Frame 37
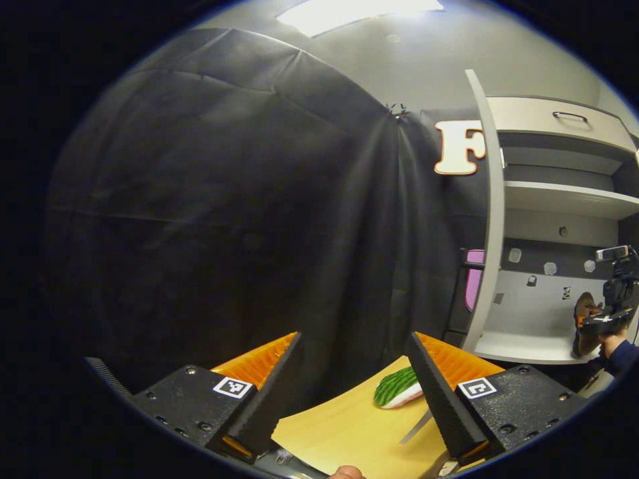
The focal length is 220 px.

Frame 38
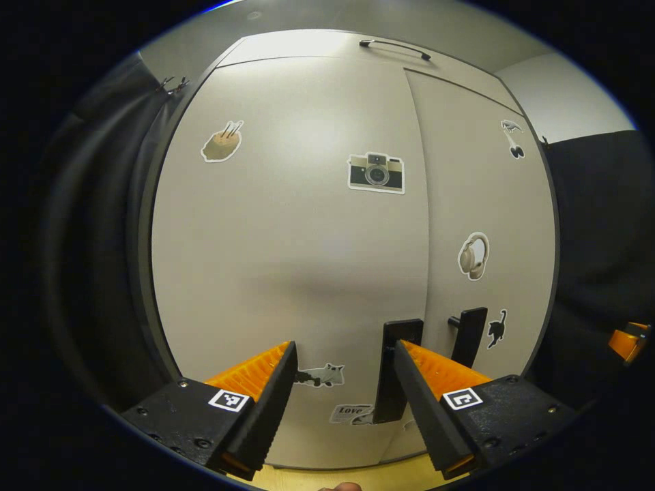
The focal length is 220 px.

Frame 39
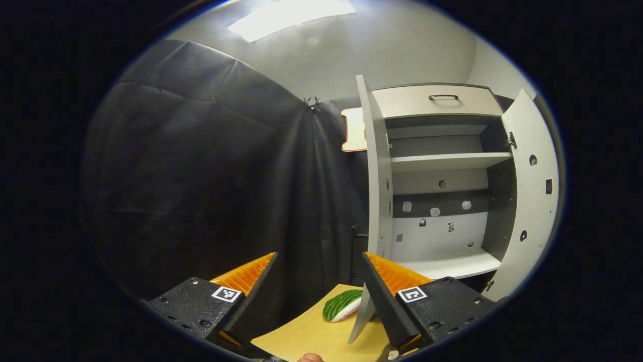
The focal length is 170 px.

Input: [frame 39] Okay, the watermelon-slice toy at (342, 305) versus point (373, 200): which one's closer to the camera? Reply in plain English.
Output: Pretty sure it's point (373, 200).
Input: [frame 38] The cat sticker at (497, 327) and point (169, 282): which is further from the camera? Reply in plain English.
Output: The cat sticker at (497, 327) is more distant.
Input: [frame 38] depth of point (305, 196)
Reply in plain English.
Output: Close to 16.3 centimetres.
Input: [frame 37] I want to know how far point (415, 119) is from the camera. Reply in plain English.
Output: It's 80.3 centimetres away.
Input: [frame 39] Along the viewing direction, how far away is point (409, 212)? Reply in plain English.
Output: I'd estimate 62.9 centimetres.
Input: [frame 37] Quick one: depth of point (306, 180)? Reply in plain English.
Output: About 50.3 centimetres from the camera.
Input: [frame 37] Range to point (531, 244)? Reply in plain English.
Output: Roughly 40.6 centimetres from the viewpoint.
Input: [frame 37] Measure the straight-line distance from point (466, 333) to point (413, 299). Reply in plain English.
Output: They're about 69.6 centimetres apart.
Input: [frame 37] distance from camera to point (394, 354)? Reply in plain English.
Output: I'd say 81.9 centimetres.
